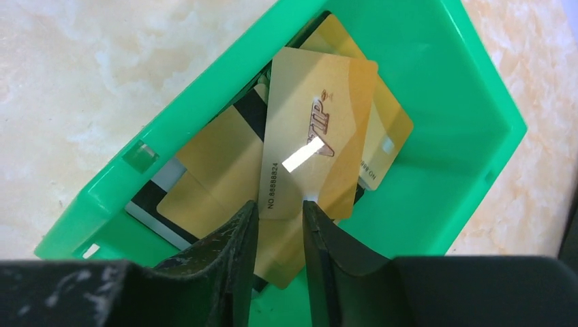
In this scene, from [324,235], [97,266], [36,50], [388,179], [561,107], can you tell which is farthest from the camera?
[561,107]

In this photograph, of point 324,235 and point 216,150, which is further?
point 216,150

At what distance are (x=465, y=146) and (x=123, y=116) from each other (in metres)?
0.169

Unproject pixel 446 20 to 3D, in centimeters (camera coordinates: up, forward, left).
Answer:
(5.6, 11.3, -6.1)

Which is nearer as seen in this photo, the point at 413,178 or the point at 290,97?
the point at 290,97

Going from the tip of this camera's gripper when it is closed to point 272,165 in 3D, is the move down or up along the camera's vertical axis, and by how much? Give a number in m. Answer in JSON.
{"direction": "up", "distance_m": 0.021}

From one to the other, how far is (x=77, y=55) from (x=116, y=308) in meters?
0.143

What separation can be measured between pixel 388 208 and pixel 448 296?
13.0cm

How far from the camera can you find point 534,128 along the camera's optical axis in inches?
10.79

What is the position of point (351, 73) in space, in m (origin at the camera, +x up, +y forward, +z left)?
(0.044, 0.143, -0.030)

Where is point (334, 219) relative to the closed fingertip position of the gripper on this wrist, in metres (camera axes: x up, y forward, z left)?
(-0.010, 0.016, -0.029)

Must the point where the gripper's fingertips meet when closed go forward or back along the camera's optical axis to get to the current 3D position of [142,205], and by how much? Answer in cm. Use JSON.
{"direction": "back", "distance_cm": 2.0}

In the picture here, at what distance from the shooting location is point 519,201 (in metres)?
0.276

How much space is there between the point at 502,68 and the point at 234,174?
0.250 metres

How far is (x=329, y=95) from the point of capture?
142mm

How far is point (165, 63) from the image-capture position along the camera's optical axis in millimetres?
146

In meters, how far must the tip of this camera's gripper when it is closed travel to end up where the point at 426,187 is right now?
0.074

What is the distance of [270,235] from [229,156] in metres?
0.047

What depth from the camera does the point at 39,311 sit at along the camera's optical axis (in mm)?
30

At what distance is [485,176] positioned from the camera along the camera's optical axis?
0.133m

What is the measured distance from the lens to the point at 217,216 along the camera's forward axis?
140 millimetres

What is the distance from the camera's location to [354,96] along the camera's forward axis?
14.6 centimetres

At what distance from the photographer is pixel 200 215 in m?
0.136

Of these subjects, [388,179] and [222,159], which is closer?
[222,159]

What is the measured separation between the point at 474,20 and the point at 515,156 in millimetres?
128

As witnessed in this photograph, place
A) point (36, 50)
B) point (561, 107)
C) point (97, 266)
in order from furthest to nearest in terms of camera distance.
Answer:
point (561, 107) → point (36, 50) → point (97, 266)

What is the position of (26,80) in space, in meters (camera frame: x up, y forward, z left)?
(0.037, 0.126, 0.113)
